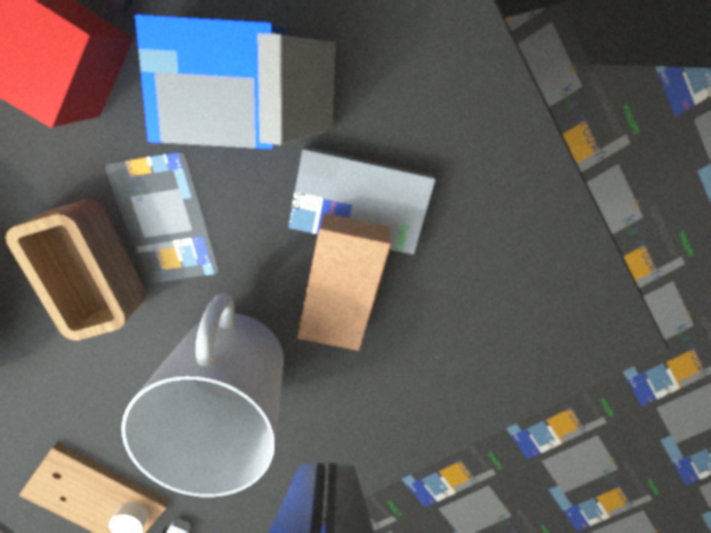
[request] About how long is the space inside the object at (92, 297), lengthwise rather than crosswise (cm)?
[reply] 6.9 cm
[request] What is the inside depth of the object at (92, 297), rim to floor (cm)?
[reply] 2.9 cm
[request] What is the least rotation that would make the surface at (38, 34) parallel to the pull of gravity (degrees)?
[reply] 90 degrees
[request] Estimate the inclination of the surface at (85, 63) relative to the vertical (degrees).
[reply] 1 degree
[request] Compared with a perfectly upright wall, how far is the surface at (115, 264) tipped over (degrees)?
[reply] 0 degrees
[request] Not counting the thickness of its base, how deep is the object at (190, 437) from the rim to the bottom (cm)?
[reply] 8.5 cm
